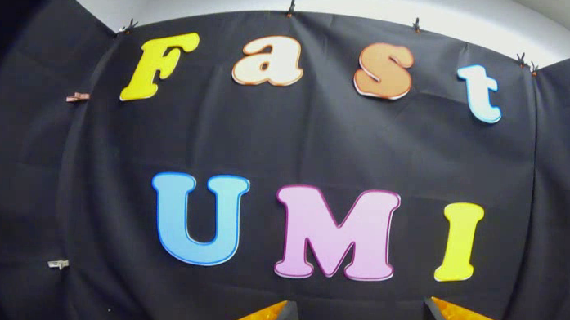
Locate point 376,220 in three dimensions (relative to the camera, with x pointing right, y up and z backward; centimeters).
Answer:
(25.9, -20.0, -71.5)

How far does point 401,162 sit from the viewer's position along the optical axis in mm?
749

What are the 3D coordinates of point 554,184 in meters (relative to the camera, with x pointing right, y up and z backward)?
(0.938, -0.060, -0.590)

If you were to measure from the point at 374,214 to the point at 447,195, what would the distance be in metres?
0.253

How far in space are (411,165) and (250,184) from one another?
19.19 inches

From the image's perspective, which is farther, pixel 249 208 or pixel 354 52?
pixel 354 52

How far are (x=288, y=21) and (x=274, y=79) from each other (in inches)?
12.20

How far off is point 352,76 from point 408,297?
2.749ft

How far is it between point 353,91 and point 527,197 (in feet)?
2.567

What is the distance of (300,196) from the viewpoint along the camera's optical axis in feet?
2.479

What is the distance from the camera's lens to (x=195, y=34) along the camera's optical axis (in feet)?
3.018

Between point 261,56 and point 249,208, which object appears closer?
point 249,208

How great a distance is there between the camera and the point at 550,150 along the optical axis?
0.635m

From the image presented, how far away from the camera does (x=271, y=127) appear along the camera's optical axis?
0.811 metres

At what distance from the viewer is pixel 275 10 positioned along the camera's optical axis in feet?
3.079

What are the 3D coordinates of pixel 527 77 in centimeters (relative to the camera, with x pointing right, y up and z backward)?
(101.9, 49.3, -77.9)

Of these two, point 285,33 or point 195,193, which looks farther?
point 285,33

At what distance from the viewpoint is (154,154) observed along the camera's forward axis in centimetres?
83.6

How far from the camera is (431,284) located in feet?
2.133

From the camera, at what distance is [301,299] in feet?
2.264

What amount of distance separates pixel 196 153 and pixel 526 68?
4.669 ft
